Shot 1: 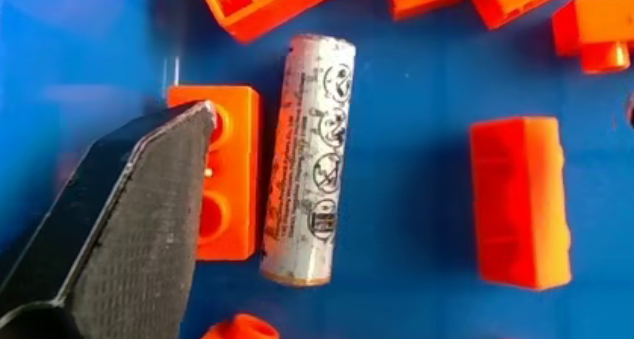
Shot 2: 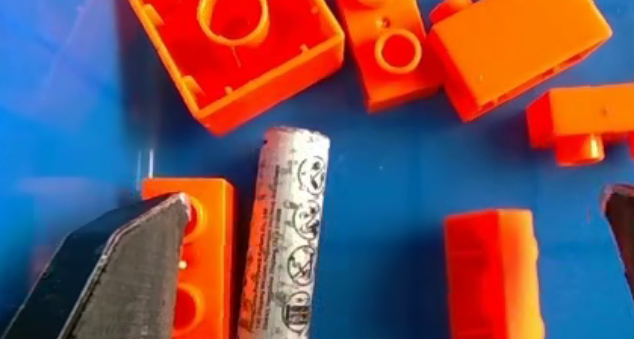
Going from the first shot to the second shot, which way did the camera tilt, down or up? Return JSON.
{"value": "up"}
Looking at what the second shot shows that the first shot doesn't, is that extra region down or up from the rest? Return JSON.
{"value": "up"}
